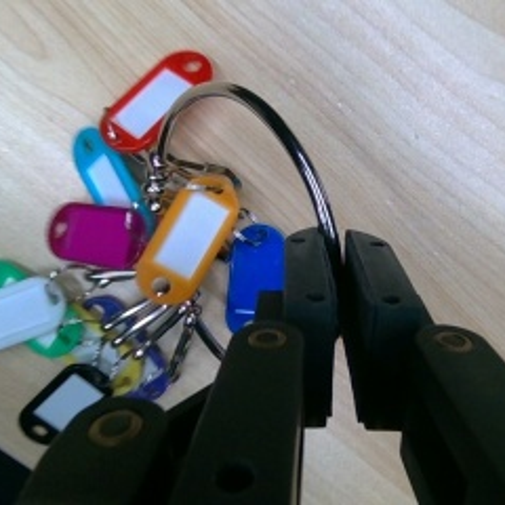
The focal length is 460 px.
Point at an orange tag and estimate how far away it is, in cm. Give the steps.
Location: (192, 232)
Edges: (152, 300), (224, 177)
Size in pixels = sqrt((224 - 152)**2 + (300 - 177)**2) = 143 px
Actual size ~ 4.9 cm
Distance = focal length * actual size / size in pixels = 460 * 4.9 / 143 = 15.8 cm
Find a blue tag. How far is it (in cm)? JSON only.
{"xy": [108, 182], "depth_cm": 16.5}
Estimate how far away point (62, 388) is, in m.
0.178
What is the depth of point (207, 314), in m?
0.185
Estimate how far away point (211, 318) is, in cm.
18.5
